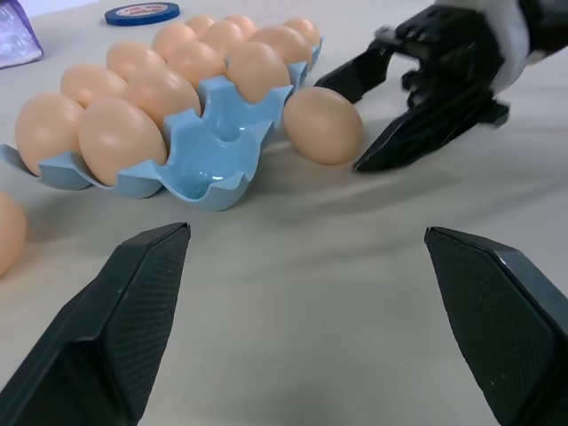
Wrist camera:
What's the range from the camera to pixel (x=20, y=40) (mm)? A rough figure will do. 402mm
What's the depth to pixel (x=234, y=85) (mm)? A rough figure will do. 226mm
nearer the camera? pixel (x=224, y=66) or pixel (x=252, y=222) Pixel (x=252, y=222)
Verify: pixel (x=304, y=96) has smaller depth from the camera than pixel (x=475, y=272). No
